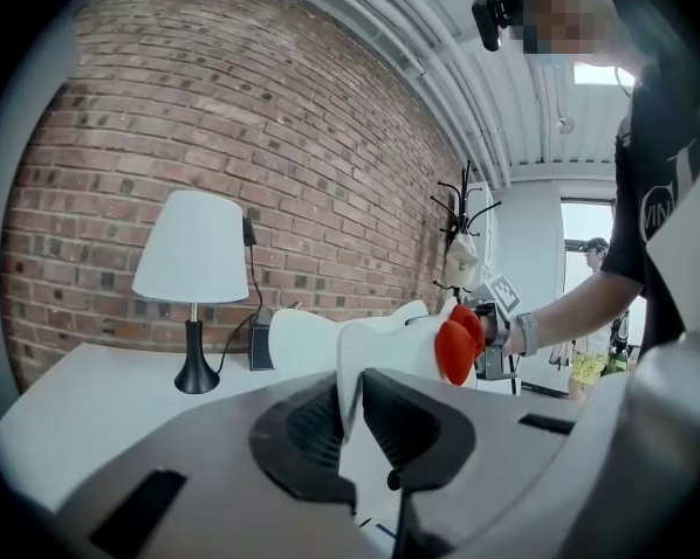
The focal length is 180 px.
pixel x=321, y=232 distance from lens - 611mm
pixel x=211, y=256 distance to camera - 233mm
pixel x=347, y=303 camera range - 718mm
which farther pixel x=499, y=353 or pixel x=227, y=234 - Pixel x=227, y=234
